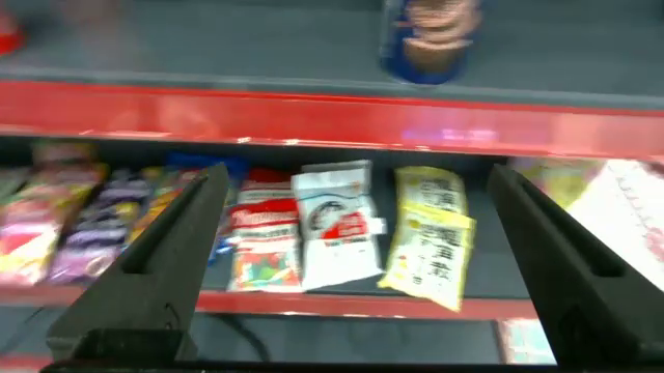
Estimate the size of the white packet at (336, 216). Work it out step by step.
Actual size ~ 21.0 cm
Endpoints: (332, 170), (343, 282)
Size in pixels = sqrt((343 - 332)**2 + (282 - 170)**2) = 113 px
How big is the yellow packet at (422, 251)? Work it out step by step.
Actual size ~ 13.5 cm
Endpoints: (392, 242), (466, 265)
Size in pixels = sqrt((466 - 392)**2 + (265 - 242)**2) = 77 px
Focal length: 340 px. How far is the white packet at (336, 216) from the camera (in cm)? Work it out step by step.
Depth = focal length * actual size / size in pixels = 340 * 21.0 / 113 = 63.2 cm
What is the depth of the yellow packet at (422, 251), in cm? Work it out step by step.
Depth = focal length * actual size / size in pixels = 340 * 13.5 / 77 = 59.6 cm
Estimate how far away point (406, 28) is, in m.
0.236
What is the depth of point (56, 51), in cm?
28.5
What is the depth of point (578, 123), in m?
0.261
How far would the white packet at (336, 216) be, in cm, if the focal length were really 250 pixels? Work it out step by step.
Depth = focal length * actual size / size in pixels = 250 * 21.0 / 113 = 46.5 cm
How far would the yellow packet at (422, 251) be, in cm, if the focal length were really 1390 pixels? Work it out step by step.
Depth = focal length * actual size / size in pixels = 1390 * 13.5 / 77 = 243.7 cm
